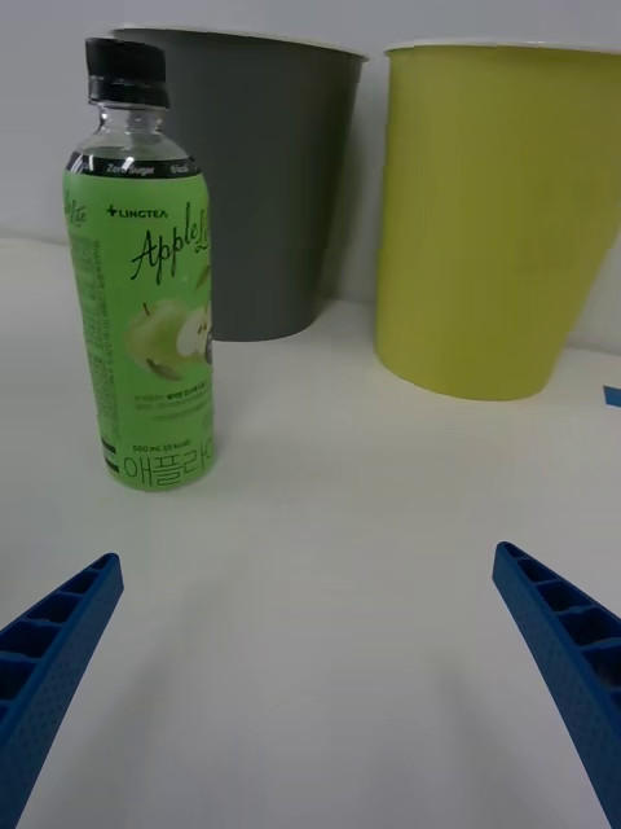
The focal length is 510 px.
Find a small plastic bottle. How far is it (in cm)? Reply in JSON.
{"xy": [136, 220], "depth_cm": 20.4}
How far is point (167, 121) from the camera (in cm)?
36.4
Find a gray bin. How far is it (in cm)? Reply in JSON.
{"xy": [268, 139], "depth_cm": 36.9}
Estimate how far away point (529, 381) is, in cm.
40.8
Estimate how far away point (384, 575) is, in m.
0.249
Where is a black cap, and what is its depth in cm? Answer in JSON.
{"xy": [110, 70], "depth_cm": 18.9}
